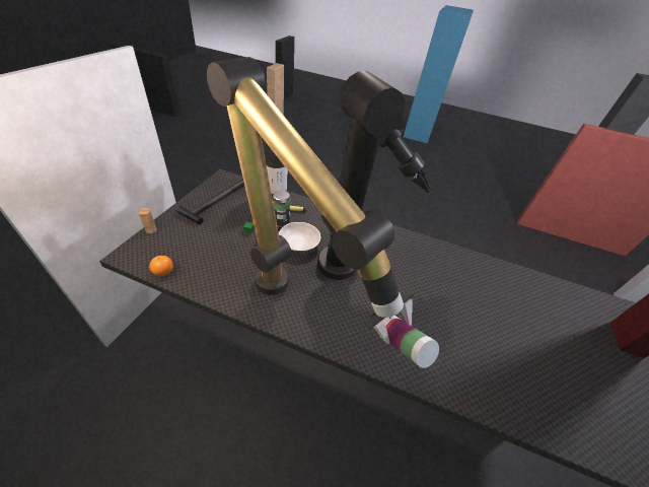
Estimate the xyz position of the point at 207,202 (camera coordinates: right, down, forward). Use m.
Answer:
(-0.443, -0.155, 1.191)

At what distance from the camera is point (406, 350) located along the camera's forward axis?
0.606 meters

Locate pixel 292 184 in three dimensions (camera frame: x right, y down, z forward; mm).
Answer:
(-281, -522, 2776)

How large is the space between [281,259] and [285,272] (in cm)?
10.7

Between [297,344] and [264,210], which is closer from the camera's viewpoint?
[264,210]

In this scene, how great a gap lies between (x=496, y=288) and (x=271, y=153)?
35.61 inches

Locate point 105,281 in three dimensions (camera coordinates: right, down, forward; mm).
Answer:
(-996, 173, 1437)

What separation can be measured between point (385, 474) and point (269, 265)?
3.589 ft

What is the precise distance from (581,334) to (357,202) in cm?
80.4

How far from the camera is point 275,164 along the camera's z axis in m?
1.158

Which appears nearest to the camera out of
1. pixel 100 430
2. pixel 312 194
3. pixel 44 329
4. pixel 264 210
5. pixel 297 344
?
pixel 312 194

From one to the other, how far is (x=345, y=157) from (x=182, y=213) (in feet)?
2.248

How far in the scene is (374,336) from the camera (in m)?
0.882

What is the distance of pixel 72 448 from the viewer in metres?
1.268

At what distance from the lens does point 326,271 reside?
39.42 inches

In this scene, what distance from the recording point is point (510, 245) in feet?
8.126

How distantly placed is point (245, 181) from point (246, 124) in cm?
13.2

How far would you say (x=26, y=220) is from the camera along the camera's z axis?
1.051 meters

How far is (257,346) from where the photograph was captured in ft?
5.444

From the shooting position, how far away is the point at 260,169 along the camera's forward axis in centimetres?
72.3

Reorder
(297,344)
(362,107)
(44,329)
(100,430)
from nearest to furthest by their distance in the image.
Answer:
1. (362,107)
2. (297,344)
3. (100,430)
4. (44,329)

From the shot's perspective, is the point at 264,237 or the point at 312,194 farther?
the point at 264,237
